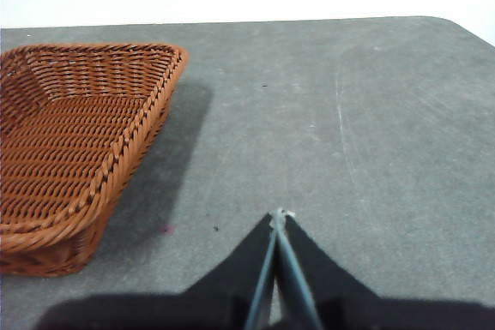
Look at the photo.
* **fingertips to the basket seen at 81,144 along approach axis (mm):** 219
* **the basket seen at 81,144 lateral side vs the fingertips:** left
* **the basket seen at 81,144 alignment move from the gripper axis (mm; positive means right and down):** [-183, 55]
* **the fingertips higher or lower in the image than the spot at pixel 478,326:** higher
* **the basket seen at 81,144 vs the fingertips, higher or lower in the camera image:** higher
